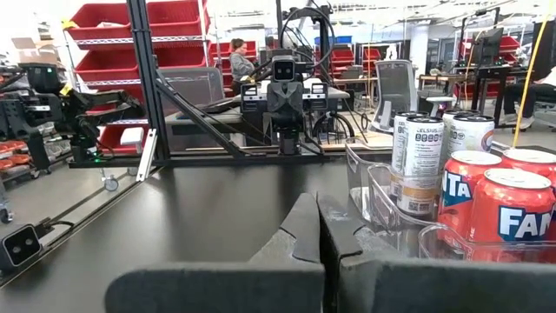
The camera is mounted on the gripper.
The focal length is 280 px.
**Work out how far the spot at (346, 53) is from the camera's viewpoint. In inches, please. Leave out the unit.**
214.1

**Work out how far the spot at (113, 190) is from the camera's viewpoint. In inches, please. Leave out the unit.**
25.6

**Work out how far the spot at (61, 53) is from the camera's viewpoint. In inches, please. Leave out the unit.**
110.6

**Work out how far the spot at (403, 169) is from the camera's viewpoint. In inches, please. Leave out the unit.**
18.2

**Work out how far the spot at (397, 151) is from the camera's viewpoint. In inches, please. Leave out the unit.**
19.8

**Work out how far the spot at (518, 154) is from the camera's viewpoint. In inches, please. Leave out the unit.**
14.0

